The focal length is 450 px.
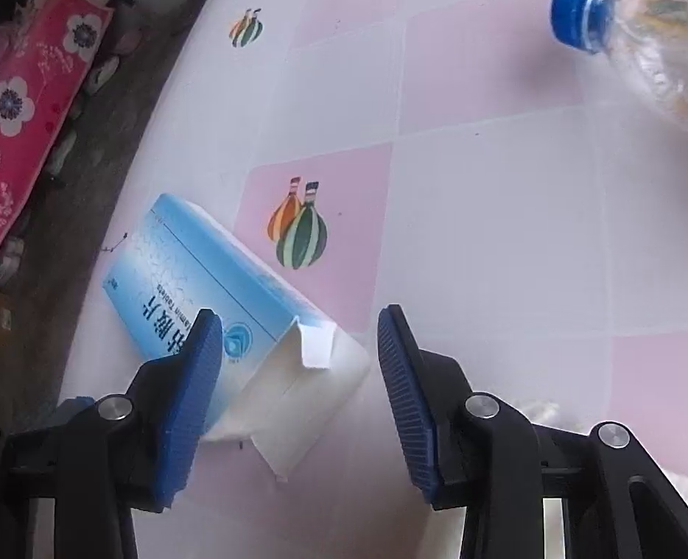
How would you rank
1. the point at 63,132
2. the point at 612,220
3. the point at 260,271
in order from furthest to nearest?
the point at 63,132 → the point at 260,271 → the point at 612,220

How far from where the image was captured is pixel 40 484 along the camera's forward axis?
6.2 centimetres

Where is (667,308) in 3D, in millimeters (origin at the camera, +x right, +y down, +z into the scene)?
(101, 13, 116)

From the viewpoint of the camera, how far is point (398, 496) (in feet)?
0.446

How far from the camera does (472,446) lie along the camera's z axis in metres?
0.078

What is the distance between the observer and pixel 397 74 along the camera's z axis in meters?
0.196

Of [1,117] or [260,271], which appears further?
[1,117]

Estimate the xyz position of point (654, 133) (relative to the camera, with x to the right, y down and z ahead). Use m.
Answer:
(0.115, -0.047, 0.132)

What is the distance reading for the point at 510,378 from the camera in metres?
0.134

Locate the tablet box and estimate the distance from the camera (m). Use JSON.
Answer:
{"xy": [201, 295], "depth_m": 0.169}

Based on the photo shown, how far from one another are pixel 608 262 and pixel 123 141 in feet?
4.956

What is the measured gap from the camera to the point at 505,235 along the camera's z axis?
0.150 metres

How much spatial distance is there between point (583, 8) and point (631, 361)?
12.1 centimetres

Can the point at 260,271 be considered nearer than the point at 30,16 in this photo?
Yes

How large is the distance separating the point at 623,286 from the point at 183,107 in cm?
26.4

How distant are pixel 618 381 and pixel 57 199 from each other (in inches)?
71.01

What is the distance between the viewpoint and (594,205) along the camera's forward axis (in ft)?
0.450

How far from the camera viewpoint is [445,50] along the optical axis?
7.39 inches
